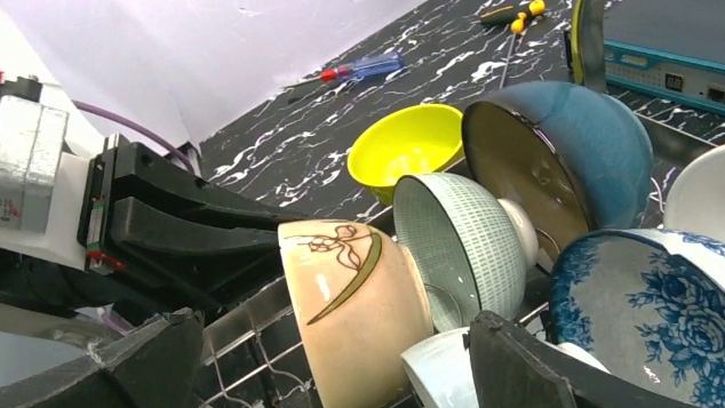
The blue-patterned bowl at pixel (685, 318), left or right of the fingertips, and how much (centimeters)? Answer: Right 16.3 cm.
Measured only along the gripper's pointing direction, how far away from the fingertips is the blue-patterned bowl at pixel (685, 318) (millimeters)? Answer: Approx. 44 mm.
